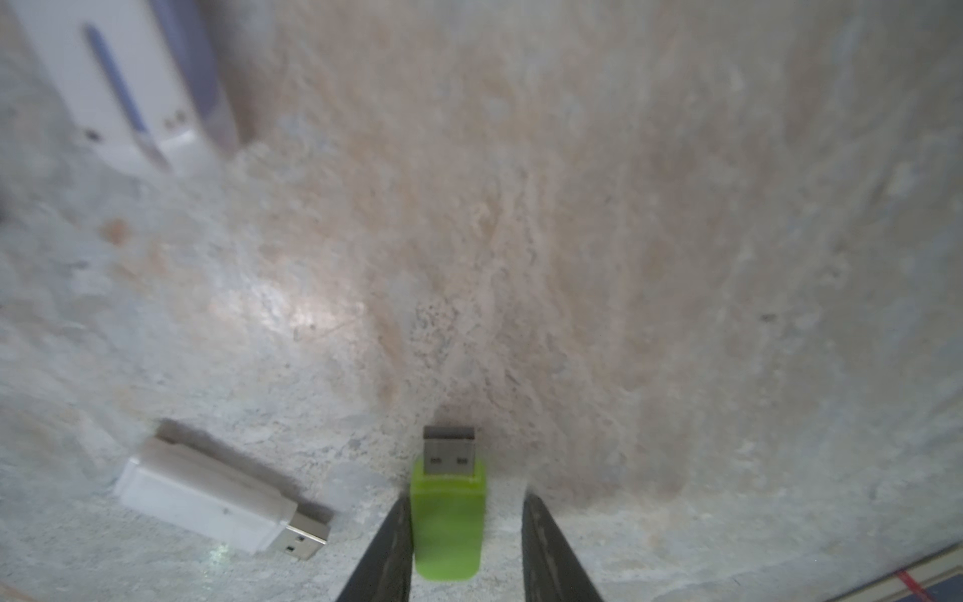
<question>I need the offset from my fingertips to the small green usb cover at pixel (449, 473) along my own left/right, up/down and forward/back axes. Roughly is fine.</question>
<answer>Estimate: 5 millimeters to the left, 19 millimeters up and 4 millimeters back.</answer>
